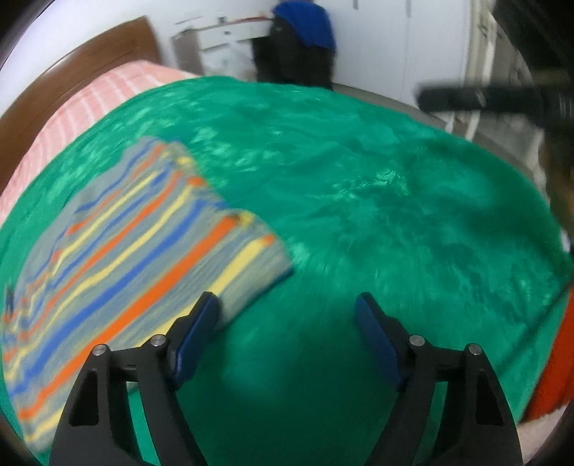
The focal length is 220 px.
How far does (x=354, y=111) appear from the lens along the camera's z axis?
237 millimetres

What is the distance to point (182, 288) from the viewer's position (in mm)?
117

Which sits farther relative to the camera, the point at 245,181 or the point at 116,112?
the point at 116,112

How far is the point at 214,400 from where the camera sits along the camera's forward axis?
0.082m

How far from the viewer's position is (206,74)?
110.7 centimetres

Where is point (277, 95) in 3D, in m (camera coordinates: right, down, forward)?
(-0.011, -0.215, 0.286)

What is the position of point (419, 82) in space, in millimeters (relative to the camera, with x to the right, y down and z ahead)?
(1054, -1212, 1175)

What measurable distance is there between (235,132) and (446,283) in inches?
9.60

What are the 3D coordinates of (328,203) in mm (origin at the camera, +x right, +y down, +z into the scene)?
(31, -23, 151)

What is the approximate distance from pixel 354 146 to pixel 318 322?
0.157m

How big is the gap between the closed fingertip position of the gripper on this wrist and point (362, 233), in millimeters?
62

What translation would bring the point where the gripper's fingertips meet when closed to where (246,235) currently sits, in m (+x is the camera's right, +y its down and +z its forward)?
(-0.023, -0.036, 0.003)

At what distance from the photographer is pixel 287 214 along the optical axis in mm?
150

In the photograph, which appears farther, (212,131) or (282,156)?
(212,131)

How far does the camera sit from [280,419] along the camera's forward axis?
0.076 meters

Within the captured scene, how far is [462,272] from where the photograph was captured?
0.108 metres

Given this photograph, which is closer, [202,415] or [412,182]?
[202,415]

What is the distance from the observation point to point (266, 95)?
290 millimetres

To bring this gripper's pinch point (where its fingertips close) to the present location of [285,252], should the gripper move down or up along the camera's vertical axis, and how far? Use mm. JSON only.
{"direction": "up", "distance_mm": 26}

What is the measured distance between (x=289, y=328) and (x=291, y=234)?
0.191 feet

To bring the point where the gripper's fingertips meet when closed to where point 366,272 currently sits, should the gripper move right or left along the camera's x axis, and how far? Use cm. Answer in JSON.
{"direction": "right", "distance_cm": 4.7}

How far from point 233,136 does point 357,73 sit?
2005 millimetres

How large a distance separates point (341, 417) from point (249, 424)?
0.140 ft

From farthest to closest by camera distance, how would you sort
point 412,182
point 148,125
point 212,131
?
point 148,125 > point 212,131 > point 412,182

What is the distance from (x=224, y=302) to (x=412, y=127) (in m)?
0.250

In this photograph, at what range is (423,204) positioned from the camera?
14.0 cm

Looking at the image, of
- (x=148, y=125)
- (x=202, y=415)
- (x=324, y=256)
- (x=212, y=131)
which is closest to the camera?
(x=202, y=415)
